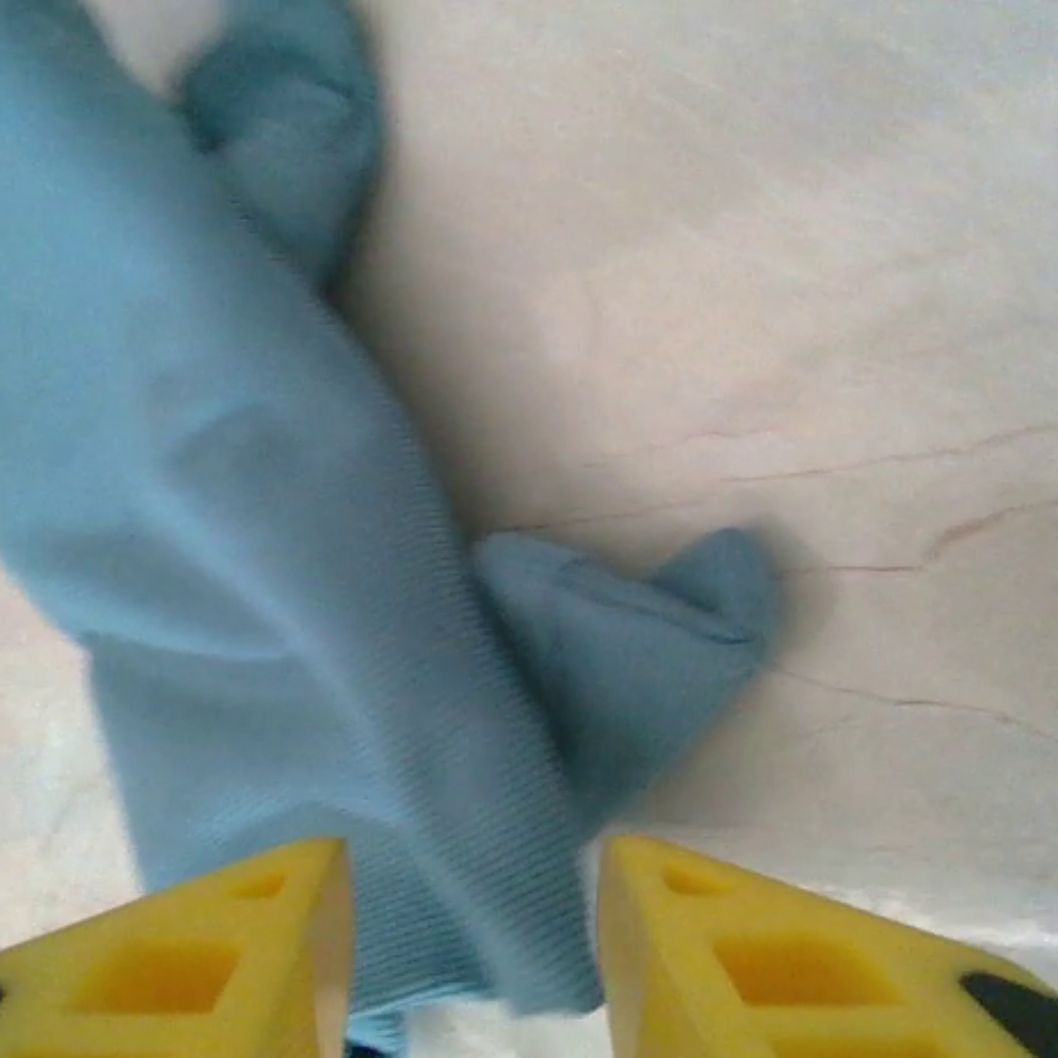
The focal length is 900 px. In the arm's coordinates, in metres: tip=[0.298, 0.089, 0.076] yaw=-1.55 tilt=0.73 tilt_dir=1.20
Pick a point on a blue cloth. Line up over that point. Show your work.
Blue cloth: pixel (165, 430)
Going straight down, the gripper lands at: (732, 703)
Offset right in the image ≈ -0.103 m
Offset up in the image ≈ 0.041 m
Image right, in the arm's axes = (cos(yaw), sin(yaw)) = (cos(-1.55), sin(-1.55)) = (0.021, -1.000)
Image up, in the arm's axes = (-sin(yaw), cos(yaw)) = (1.000, 0.021)
Move = offset right × image right + offset up × image up = -0.103 × (0.021, -1.000) + 0.041 × (1.000, 0.021) = (0.039, 0.104) m
New position = tip + move = (0.298, 0.089) + (0.039, 0.104) = (0.337, 0.193) m
Distance to move = √(0.039² + 0.104²) = 0.111 m
Already lined up (within 0.02 m)? 0.111 ≥ 0.02, so no
